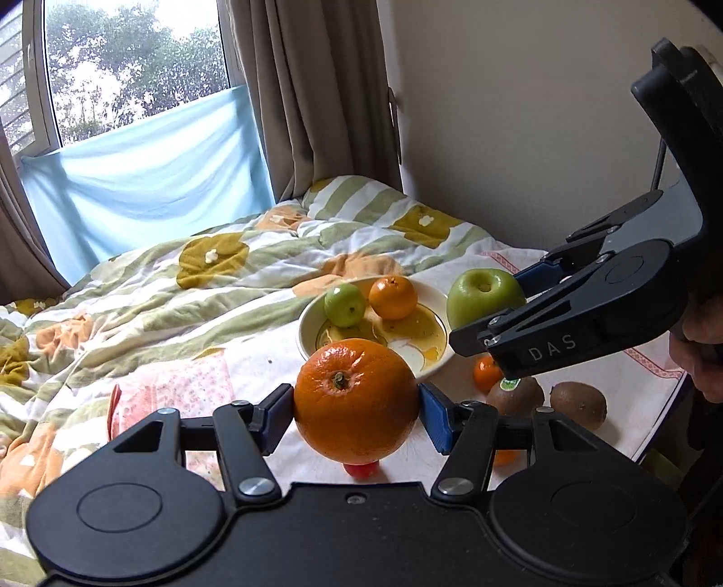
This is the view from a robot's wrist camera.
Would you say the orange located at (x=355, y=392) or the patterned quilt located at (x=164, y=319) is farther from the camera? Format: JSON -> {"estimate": "patterned quilt"}
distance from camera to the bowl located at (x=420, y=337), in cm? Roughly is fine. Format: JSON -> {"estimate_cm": 41}
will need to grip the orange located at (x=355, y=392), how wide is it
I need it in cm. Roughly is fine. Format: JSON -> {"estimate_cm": 5}
